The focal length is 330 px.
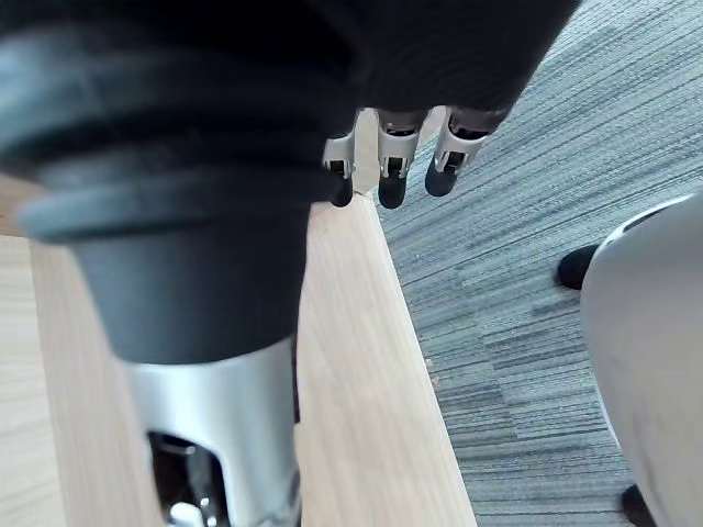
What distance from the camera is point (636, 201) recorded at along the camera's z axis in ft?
1.52

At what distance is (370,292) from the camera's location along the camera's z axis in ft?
2.02

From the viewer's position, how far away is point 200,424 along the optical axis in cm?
5.8

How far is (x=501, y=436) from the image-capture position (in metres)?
0.55

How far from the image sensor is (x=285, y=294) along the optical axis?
6.2 cm

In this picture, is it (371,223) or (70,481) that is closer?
(70,481)

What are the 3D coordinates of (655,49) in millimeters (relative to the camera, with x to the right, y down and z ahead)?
(450, -326, 451)

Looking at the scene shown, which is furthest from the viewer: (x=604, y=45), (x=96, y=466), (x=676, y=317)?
(x=604, y=45)

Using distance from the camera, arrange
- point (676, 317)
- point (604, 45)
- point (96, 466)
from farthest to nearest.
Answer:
point (604, 45)
point (96, 466)
point (676, 317)

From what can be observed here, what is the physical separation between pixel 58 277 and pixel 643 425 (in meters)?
0.61

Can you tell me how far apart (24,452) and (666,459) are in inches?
24.25

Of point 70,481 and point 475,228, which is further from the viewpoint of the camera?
point 475,228

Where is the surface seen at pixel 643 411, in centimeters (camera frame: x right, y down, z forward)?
(14.3, 6.4, 15.3)

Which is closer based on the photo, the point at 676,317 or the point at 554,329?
the point at 676,317

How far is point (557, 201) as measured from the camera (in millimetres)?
517

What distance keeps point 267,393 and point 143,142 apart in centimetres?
4.7

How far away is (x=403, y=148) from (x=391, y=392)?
0.52 m

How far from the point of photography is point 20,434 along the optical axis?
40.4cm

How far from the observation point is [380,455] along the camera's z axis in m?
0.60

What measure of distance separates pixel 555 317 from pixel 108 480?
0.64 m

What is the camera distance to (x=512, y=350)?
1.794 feet

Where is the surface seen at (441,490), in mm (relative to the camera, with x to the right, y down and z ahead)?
(163, 350, 538)

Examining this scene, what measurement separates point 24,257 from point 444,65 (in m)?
0.63
